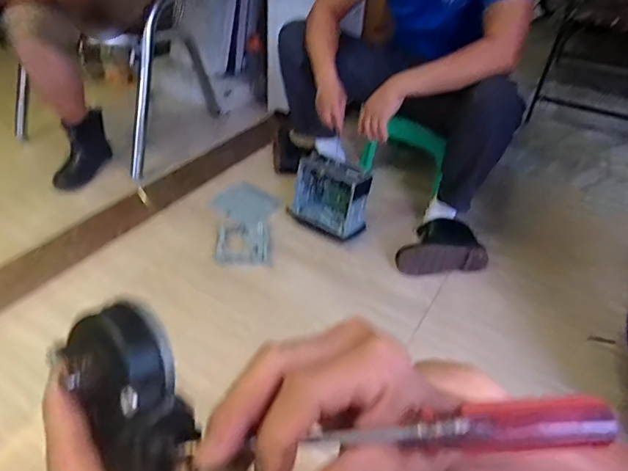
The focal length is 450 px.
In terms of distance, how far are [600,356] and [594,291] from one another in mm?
183

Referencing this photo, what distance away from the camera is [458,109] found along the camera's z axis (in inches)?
43.32

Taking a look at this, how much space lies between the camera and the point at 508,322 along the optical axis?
105.2cm

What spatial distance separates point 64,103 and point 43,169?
218 millimetres

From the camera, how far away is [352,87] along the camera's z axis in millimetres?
1270

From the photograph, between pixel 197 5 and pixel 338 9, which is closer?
pixel 338 9

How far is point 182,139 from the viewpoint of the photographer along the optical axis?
175.9cm

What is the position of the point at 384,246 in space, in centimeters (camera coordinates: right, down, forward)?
(18.7, 3.0, 120.5)

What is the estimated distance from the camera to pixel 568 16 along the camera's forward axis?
1206mm

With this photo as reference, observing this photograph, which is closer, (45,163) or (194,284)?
(194,284)

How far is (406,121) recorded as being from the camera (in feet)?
4.200

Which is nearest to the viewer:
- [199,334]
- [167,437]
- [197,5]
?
[167,437]

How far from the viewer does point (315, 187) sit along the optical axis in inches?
48.93

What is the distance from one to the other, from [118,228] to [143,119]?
0.326m

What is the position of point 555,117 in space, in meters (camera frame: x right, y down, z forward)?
(0.785, -0.382, 1.466)

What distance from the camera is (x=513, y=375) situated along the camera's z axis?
0.983m

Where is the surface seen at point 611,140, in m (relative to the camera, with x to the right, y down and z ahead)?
(0.948, -0.303, 1.440)

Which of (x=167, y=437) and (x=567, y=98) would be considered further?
(x=567, y=98)

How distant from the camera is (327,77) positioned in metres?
1.134

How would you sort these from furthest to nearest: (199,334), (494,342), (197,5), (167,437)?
(197,5), (494,342), (199,334), (167,437)

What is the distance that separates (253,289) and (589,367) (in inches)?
29.97

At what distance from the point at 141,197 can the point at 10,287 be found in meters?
0.476

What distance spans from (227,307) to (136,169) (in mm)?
617
